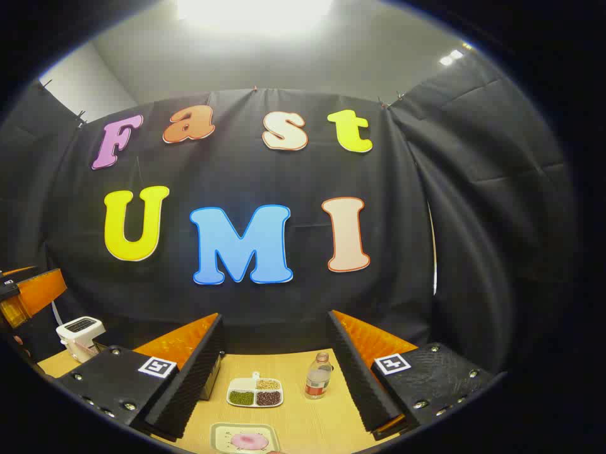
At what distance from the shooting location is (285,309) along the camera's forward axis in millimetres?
637

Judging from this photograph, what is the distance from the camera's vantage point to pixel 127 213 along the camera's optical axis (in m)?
0.53

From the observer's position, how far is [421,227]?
2.378ft

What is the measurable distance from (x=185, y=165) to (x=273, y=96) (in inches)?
21.87

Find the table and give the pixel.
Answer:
(308,429)

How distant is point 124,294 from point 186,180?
1.832 ft

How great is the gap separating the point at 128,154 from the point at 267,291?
2.764 ft

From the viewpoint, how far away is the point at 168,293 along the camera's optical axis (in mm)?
550

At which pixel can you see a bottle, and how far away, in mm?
(318,376), 350 mm

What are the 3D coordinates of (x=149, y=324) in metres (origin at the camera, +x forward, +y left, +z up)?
(0.507, 0.559, -0.422)

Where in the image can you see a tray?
[245, 438]

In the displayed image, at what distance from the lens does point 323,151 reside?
0.74 metres

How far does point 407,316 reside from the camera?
67.8 centimetres

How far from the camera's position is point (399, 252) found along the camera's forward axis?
723 mm

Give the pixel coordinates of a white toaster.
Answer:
[81, 334]

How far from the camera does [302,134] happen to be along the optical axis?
73.4 centimetres

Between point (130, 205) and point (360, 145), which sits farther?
point (360, 145)

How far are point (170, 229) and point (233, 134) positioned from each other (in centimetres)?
46.9

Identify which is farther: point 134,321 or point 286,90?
point 286,90

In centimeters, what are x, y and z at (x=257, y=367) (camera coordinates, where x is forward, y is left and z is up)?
(51.7, 13.2, -54.2)
